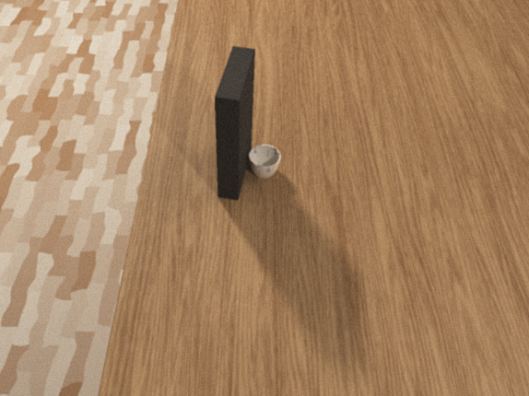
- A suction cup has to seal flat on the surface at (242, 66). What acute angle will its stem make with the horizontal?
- 90°
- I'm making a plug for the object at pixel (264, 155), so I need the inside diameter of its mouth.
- 1.9 inches
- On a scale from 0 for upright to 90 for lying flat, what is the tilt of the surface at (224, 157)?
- 0°
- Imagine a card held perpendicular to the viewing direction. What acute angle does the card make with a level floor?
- 40°
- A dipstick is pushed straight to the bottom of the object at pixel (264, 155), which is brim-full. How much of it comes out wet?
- 1.3 inches
